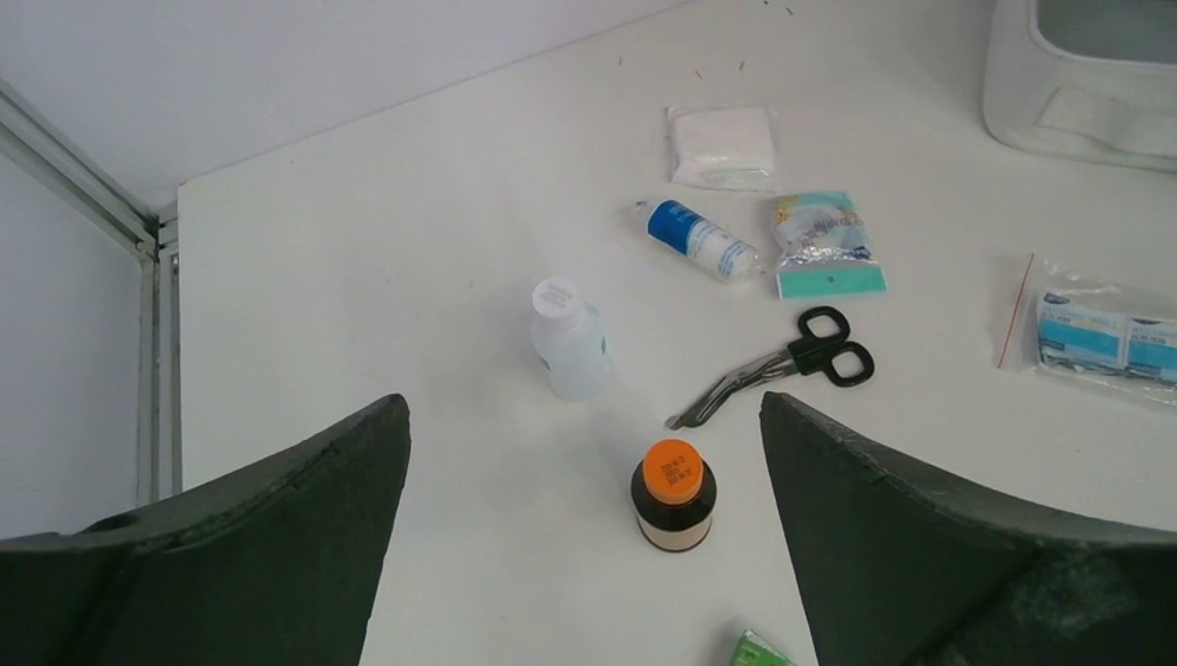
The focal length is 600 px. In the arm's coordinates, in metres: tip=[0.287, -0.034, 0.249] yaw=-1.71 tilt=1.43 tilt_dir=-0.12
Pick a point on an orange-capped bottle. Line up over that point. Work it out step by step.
Orange-capped bottle: pixel (672, 486)
Going straight down, the gripper lands at: (646, 576)
Offset right in the picture ≈ 0.020 m
Offset up in the picture ≈ 0.023 m
Picture right, in the arm's axes = (cos(yaw), sin(yaw)) = (cos(-1.71), sin(-1.71)) = (-0.139, -0.990)
Picture up, in the arm's axes = (-sin(yaw), cos(yaw)) = (0.990, -0.139)
Move = offset right × picture right + offset up × picture up = 0.020 × (-0.139, -0.990) + 0.023 × (0.990, -0.139) = (0.020, -0.023) m
Target = tip + move = (0.287, -0.034) + (0.020, -0.023) = (0.307, -0.057) m
Length of the move = √(0.020² + (-0.023)²) = 0.030 m
Lined up before the move (within 0.02 m)? 0.030 ≥ 0.02, so no
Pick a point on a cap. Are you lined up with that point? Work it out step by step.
Cap: pixel (557, 301)
Going straight down, the gripper lands at: (646, 576)
Offset right in the picture ≈ -0.037 m
Offset up in the picture ≈ 0.130 m
Picture right, in the arm's axes = (cos(yaw), sin(yaw)) = (cos(-1.71), sin(-1.71)) = (-0.139, -0.990)
Picture up, in the arm's axes = (-sin(yaw), cos(yaw)) = (0.990, -0.139)
Move = offset right × picture right + offset up × picture up = -0.037 × (-0.139, -0.990) + 0.130 × (0.990, -0.139) = (0.134, 0.019) m
Target = tip + move = (0.287, -0.034) + (0.134, 0.019) = (0.421, -0.015) m
Length of the move = √(0.134² + 0.019²) = 0.135 m
Lined up (within 0.02 m)? 0.135 ≥ 0.02, so no
